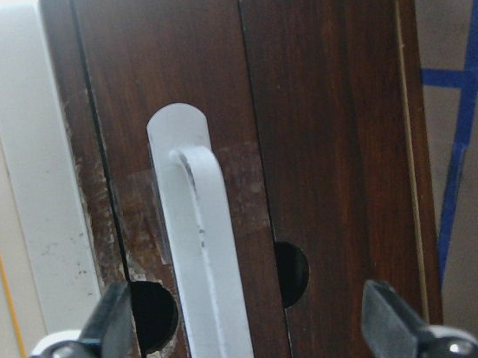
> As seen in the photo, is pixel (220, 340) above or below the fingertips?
In the photo, pixel (220, 340) is below the fingertips.
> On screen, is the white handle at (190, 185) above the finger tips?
Yes.
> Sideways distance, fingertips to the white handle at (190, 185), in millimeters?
23 millimeters left, approximately.
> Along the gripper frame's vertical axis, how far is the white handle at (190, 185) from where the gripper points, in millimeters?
You'd move 36 millimeters up.
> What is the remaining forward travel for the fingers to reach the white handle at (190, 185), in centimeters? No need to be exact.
Looks like 2 centimeters.
